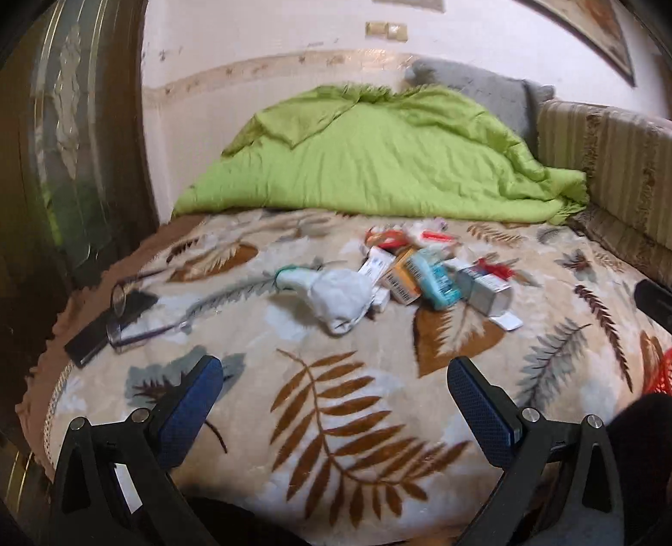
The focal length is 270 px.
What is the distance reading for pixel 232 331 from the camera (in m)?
0.262

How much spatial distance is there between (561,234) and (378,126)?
0.634 m

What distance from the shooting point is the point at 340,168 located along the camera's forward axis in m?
0.631

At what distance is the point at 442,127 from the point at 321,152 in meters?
0.453

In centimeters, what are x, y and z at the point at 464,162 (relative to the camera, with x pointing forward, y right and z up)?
(69.3, 39.1, 33.9)

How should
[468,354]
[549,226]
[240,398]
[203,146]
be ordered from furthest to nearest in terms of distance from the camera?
[203,146] → [549,226] → [468,354] → [240,398]

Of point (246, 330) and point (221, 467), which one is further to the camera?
point (246, 330)

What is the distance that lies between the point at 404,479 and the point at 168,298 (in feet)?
1.156

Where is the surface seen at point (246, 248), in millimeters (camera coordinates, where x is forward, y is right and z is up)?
(440, -156, 43)

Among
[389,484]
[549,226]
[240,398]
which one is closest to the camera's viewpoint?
[389,484]

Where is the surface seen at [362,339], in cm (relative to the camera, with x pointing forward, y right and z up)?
(25.3, 2.6, -6.5)

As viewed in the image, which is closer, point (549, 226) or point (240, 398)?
point (240, 398)

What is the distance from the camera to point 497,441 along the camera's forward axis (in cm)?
5.9

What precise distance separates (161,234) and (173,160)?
62.4 centimetres

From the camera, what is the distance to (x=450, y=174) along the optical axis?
26.33 inches

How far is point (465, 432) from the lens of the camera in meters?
0.159

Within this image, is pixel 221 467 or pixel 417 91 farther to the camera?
pixel 417 91

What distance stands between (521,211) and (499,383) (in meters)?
0.631

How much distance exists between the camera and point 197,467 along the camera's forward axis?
134mm

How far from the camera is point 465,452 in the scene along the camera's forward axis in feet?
0.478

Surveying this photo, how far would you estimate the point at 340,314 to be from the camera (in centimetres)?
24.4

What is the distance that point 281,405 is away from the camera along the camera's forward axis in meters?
0.186

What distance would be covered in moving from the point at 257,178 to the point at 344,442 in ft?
1.983
